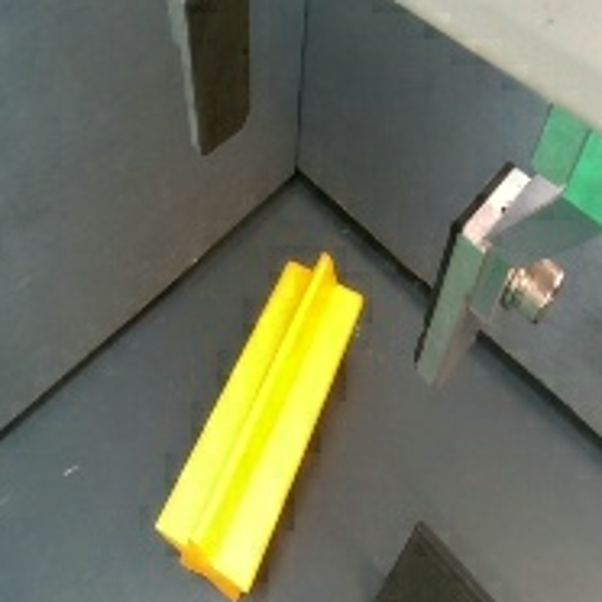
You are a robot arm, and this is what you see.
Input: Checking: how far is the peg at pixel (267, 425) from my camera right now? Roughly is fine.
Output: Approx. 27 cm
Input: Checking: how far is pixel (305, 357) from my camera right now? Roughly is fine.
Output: Approx. 30 cm
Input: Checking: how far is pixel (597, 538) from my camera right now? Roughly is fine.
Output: Approx. 28 cm
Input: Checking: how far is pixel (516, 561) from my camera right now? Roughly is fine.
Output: Approx. 28 cm
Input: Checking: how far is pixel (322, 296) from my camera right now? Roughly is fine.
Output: Approx. 31 cm
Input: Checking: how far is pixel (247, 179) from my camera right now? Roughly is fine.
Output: Approx. 39 cm
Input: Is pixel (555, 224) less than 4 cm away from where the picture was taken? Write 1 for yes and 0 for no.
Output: 0
